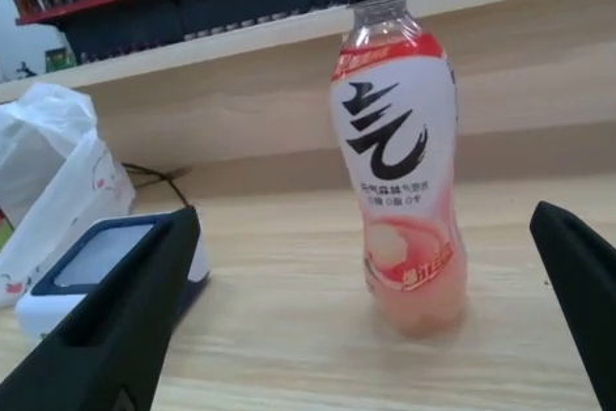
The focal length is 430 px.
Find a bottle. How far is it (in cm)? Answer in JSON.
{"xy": [393, 90], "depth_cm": 19.1}
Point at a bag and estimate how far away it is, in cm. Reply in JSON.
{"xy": [26, 143], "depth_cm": 56.0}
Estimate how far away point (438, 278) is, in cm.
24.8
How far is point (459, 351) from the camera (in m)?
0.257
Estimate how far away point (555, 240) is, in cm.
11.0
